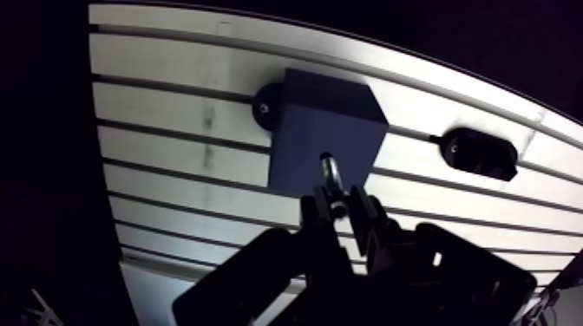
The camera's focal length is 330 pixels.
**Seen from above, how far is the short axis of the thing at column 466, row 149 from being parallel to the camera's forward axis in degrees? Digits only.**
3

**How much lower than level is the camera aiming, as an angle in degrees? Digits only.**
54

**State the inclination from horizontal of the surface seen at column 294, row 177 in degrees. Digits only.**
1

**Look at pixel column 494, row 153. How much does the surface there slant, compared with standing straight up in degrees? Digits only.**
16

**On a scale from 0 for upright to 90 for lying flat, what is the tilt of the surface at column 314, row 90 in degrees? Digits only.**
1

